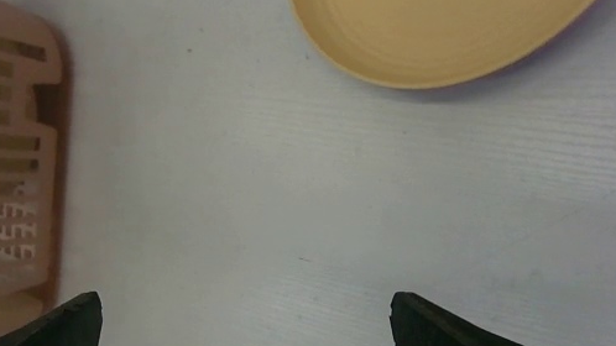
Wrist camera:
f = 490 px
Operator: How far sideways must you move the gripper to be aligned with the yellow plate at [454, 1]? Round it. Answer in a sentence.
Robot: I'd say 12 centimeters right.
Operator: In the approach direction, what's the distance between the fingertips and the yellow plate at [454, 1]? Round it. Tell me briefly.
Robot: Approximately 20 centimeters.
